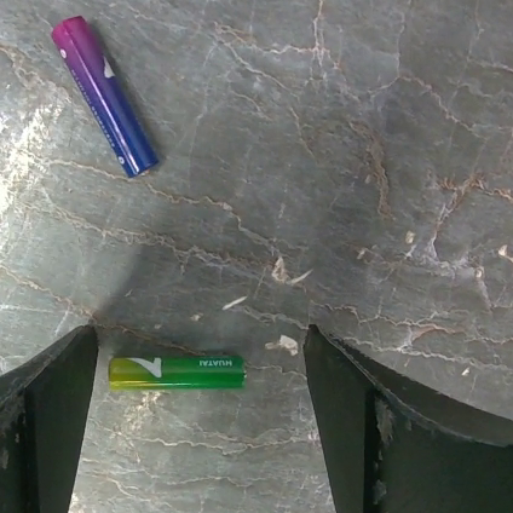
(1) How big is the blue-purple battery at <78, 45> along its longest side?
A. 2.6 cm B. 1.5 cm C. 4.3 cm D. 7.1 cm
Solution: C
(2) How big is the green battery at <182, 372> along its longest side?
A. 2.0 cm B. 4.2 cm
Solution: B
(3) Which one is closer up, the green battery at <182, 372> or the blue-purple battery at <78, 45>?
A. the blue-purple battery B. the green battery
Solution: A
